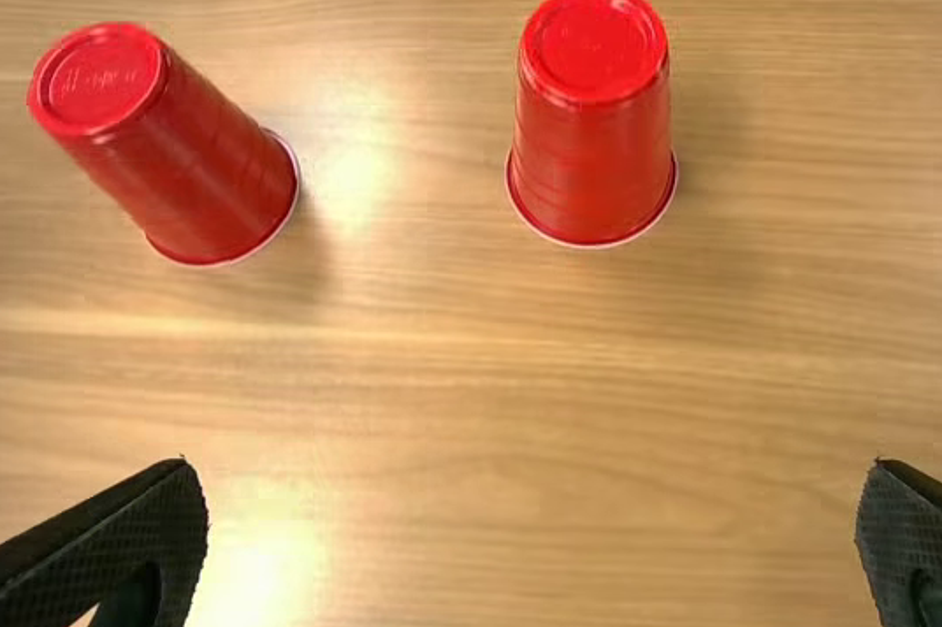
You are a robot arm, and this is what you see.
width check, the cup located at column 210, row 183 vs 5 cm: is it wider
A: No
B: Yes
B
